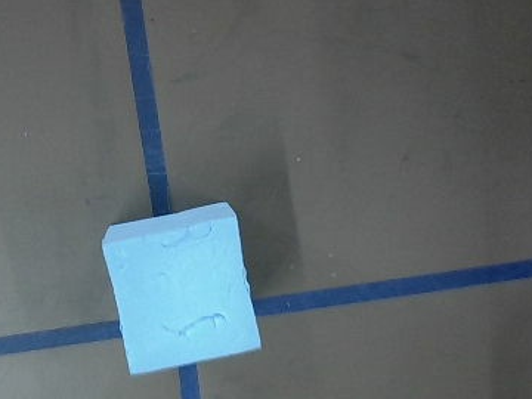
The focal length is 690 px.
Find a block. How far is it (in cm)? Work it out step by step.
Pixel: (175, 266)
Edges: (166, 215), (196, 361)
Size in the image = √((196 − 166)² + (361 − 215)²) = 149 px
True size ≈ 6.8 cm
Depth = focal length × true size / size in the image = 690 × 6.8 / 149 = 31.5 cm
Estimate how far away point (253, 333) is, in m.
0.30
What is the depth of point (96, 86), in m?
0.33
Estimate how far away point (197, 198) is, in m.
0.35
